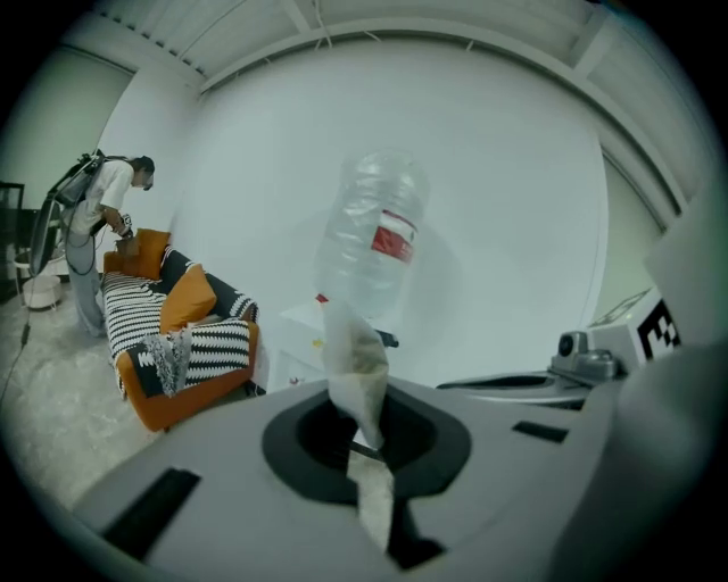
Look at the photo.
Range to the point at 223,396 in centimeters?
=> 69.7 centimeters
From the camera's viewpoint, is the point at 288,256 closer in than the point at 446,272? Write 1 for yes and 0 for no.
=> 0
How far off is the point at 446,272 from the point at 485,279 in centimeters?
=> 16.0 centimeters
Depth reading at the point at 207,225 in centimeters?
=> 95.9 centimeters
